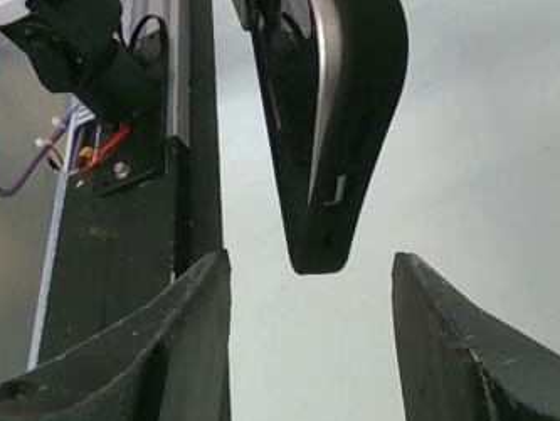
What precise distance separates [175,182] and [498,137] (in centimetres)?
25.3

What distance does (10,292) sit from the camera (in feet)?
1.834

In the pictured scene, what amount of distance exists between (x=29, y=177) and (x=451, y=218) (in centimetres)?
42.4

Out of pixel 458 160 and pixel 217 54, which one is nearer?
pixel 458 160

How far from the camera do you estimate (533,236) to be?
0.370m

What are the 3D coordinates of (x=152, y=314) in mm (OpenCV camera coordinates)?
(-20, 17, 108)

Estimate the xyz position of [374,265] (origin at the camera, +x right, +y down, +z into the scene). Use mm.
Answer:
(59, 34, 411)

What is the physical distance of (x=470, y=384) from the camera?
0.077 m

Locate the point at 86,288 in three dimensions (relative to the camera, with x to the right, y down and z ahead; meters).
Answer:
(-0.147, 0.059, 0.512)

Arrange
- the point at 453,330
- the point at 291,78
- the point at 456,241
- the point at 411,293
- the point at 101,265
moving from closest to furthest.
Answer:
the point at 453,330 < the point at 411,293 < the point at 291,78 < the point at 456,241 < the point at 101,265

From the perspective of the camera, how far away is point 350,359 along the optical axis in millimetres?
383

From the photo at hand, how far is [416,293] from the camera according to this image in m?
0.115

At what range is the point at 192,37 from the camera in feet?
2.166

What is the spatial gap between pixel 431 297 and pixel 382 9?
0.049 meters

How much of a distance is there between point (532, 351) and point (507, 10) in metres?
0.443

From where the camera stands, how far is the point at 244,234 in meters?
0.475

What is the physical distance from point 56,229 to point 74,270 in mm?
59

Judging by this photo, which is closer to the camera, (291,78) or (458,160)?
(291,78)

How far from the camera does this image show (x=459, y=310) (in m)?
0.106

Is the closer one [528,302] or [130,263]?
[528,302]

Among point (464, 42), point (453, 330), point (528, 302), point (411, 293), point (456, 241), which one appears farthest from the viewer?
point (464, 42)

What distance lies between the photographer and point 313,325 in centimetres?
40.7

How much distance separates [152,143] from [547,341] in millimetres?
361
